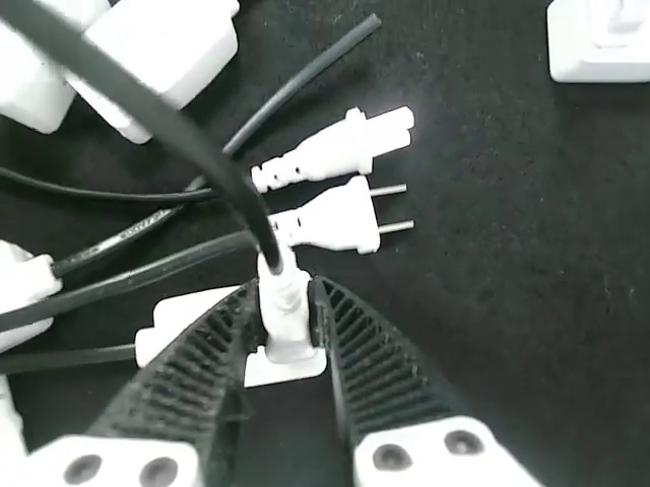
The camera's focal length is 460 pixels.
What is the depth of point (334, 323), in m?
0.11
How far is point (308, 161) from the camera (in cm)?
13.8
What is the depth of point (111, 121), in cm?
13.3
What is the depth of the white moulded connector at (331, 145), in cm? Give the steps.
Physical span ≈ 1.6 cm
Edge pixels: (322, 129), (348, 173)
Span in pixels = sqrt((348 - 322)^2 + (173 - 129)^2) = 51 px
Distance from the camera = focal length * physical span / span in pixels = 460 * 1.6 / 51 = 14.4 cm
